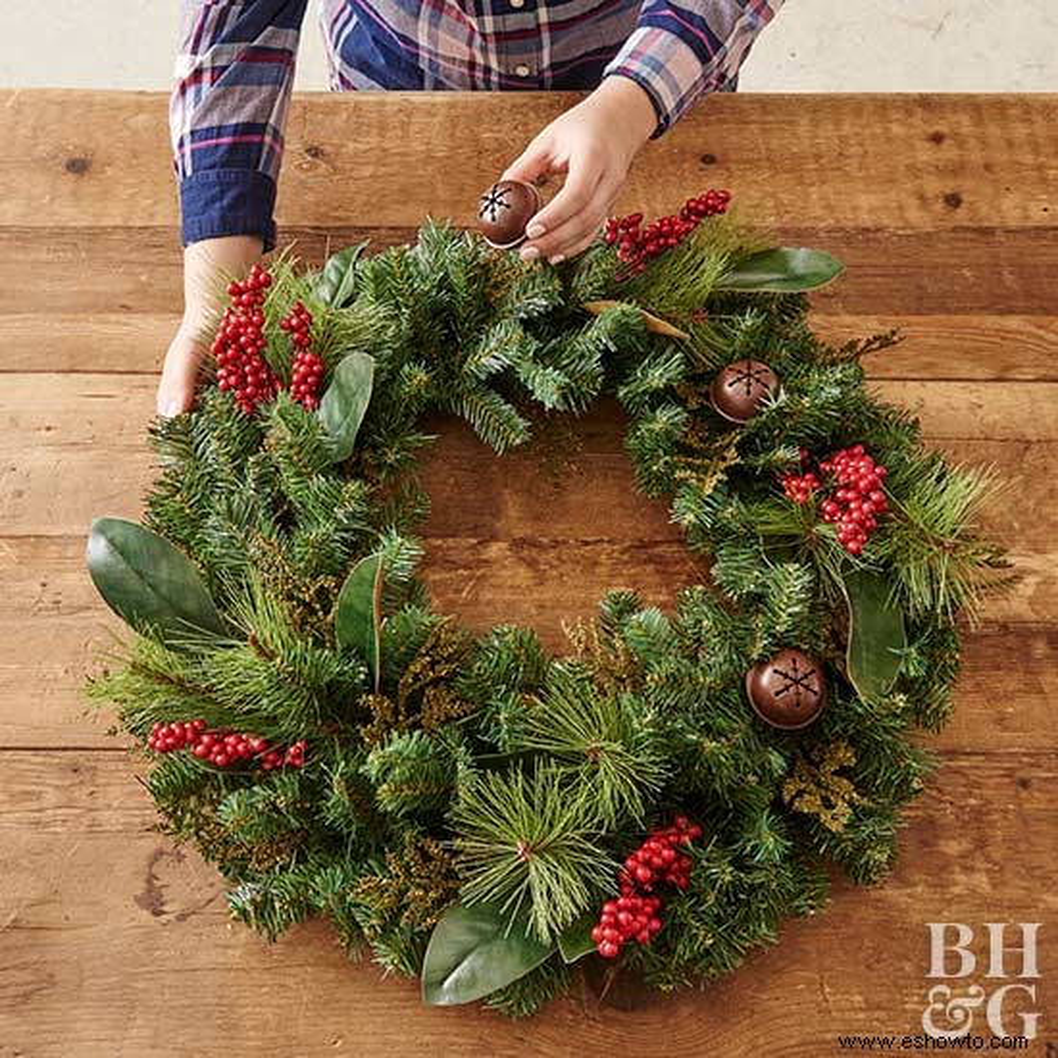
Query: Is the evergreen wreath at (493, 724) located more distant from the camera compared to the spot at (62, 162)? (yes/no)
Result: no
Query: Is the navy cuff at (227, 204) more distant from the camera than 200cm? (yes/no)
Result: no
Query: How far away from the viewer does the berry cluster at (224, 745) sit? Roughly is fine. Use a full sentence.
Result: From the viewpoint of this photo, the berry cluster at (224, 745) is 134cm away.
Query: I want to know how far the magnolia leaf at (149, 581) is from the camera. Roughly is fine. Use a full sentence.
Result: In camera coordinates, the magnolia leaf at (149, 581) has a depth of 138cm.
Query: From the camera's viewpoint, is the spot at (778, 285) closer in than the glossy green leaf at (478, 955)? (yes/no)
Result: no
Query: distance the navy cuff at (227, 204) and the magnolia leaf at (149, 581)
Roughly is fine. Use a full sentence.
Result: Going straight from the navy cuff at (227, 204) to the magnolia leaf at (149, 581) covers 37cm.
